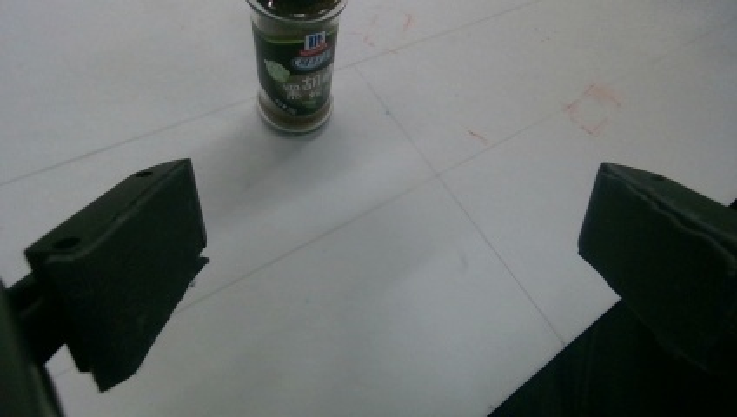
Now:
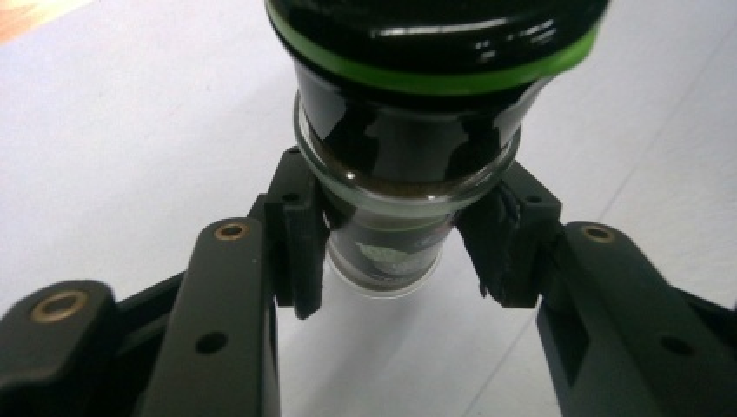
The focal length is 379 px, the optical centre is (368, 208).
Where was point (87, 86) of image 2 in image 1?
out of view
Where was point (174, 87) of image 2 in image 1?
out of view
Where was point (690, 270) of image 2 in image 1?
[618, 18]
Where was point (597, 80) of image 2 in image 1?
out of view
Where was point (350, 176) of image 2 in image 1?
out of view
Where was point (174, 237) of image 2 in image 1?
out of view
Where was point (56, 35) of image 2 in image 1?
out of view
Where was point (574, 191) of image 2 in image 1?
out of view
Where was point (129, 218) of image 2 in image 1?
out of view
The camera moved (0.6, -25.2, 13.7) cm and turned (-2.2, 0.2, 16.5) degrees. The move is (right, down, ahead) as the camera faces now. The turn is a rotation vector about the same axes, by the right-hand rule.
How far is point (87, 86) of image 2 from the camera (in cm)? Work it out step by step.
Same point in image 1: out of view, so can't triangulate
Depth ≈ 19.7 cm
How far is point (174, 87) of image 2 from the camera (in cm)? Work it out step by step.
Same point in image 1: out of view, so can't triangulate
Depth ≈ 20.0 cm
